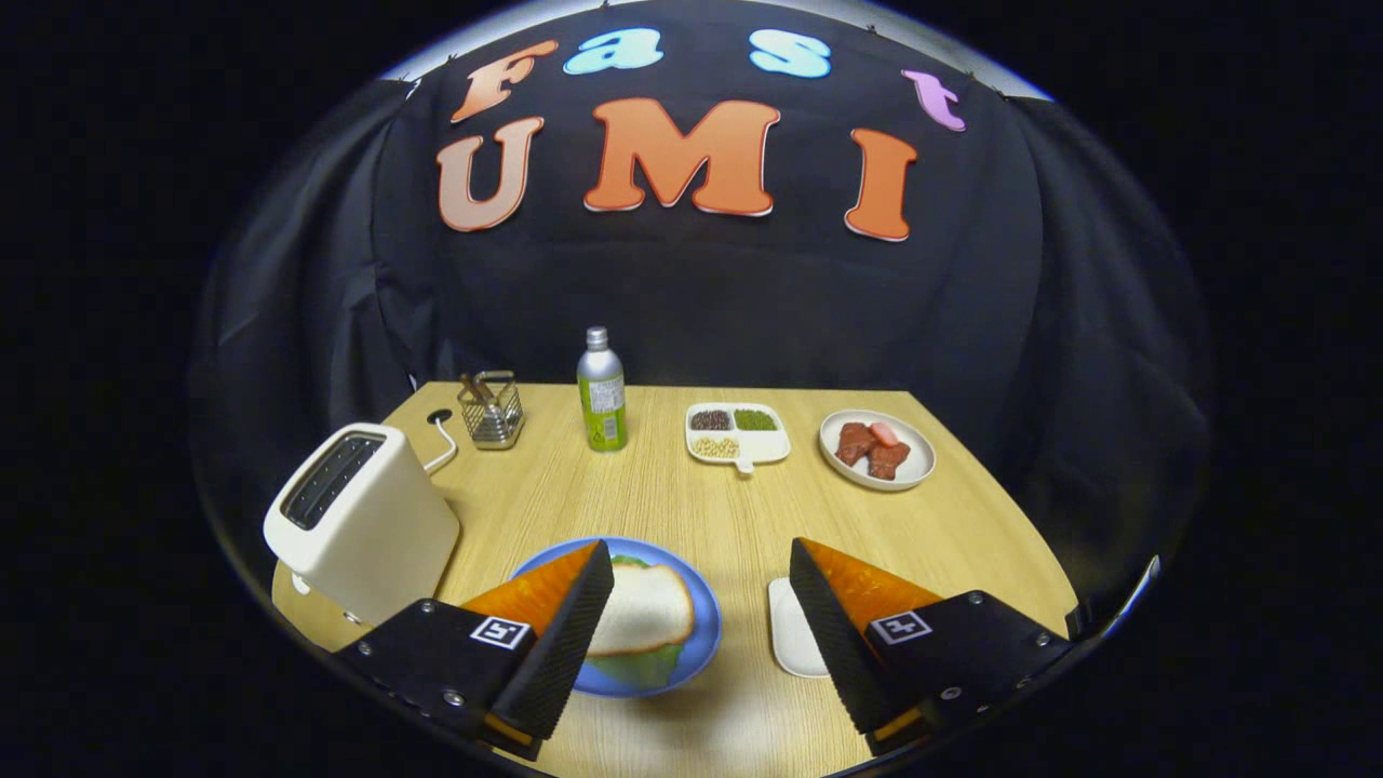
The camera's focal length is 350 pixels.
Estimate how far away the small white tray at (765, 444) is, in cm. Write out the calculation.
Physical size ≈ 16.1 cm
Opposite edges: (685, 436), (789, 440)
Apparent size = √((789 - 685)² + (440 - 436)²) = 104 px
Distance from the camera = focal length · physical size / apparent size = 350 · 16.1 / 104 = 54.2 cm
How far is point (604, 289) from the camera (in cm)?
67.7
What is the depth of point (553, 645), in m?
0.066
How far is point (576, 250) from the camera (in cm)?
62.8
